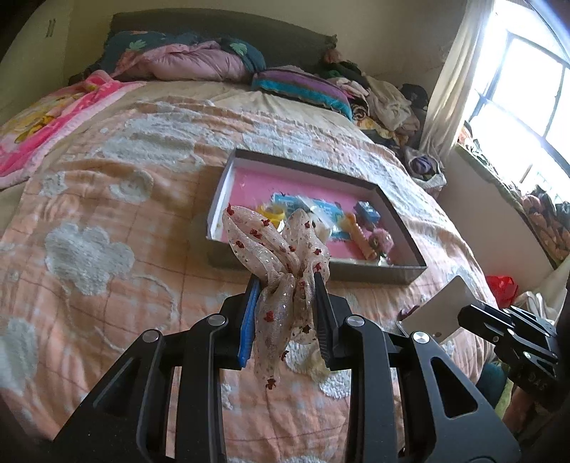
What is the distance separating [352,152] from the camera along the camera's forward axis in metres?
0.66

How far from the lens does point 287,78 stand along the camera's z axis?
99.6 centimetres

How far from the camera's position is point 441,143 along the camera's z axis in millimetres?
1429

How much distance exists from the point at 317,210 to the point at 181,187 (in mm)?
202

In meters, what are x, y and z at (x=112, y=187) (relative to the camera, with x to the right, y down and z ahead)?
(-0.252, -0.058, 0.247)

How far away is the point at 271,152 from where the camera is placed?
47.0cm

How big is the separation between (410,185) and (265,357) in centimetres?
70.0

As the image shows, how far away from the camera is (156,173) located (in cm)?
28.8

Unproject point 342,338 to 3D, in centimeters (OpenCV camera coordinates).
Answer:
(2.1, 4.0, 7.1)

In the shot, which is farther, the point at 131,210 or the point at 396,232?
the point at 396,232

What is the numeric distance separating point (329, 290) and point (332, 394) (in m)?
0.12

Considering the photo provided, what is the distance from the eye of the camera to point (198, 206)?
27.8 centimetres

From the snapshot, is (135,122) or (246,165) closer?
(246,165)

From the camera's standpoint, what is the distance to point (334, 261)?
22.8cm

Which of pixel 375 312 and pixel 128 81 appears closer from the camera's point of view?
pixel 375 312

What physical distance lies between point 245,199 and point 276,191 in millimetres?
61

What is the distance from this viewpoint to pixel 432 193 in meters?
1.35

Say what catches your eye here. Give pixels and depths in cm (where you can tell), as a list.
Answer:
- bag (436, 308)
- pink floor (252, 191): 34.3 cm
